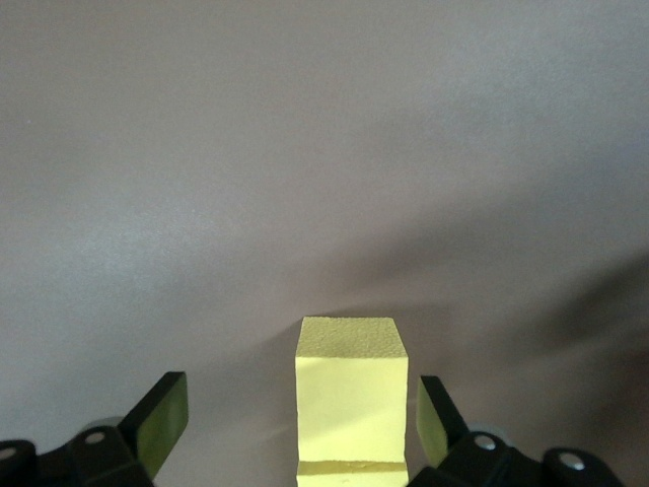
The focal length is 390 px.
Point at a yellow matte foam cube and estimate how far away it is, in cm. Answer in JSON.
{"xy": [350, 359], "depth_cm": 20.7}
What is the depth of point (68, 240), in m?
0.261
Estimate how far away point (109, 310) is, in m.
0.269
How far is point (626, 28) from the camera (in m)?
0.232
